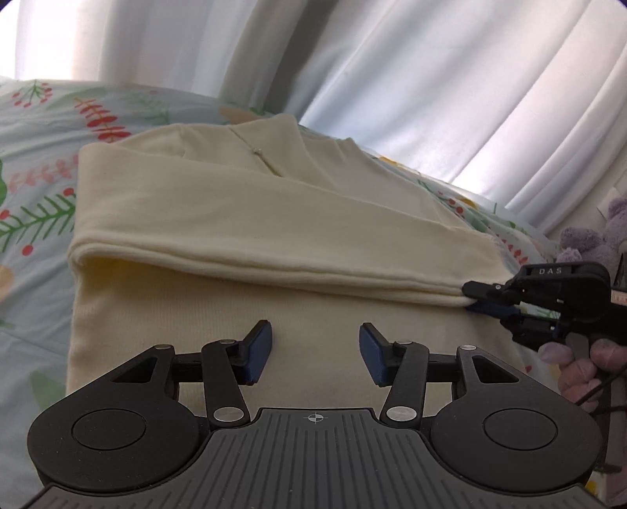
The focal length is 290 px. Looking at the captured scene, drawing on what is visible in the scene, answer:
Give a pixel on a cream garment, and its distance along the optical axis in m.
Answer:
[255,219], 0.210 m

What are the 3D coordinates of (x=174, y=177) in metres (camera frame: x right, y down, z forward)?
(-0.107, -0.062, 0.202)

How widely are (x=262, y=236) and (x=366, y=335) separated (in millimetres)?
109

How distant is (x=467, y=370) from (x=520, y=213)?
763 mm

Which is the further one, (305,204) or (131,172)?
(305,204)

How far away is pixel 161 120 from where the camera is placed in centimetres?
25.6

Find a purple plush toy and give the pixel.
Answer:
(584, 239)

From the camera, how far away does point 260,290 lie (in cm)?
17.8

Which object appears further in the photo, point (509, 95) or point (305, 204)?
point (509, 95)

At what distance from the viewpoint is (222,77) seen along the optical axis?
333 millimetres

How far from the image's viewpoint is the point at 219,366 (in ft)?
0.269

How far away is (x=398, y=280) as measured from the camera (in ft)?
0.731

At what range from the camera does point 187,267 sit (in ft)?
0.497

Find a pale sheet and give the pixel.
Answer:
[35, 157]

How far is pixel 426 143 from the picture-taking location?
482 millimetres

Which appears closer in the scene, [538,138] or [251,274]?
[251,274]

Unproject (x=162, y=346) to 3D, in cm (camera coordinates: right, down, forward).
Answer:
(-5.4, 3.2, 9.2)

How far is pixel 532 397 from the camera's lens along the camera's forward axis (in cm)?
5.5

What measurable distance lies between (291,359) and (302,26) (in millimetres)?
391

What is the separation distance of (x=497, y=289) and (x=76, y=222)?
0.328 m
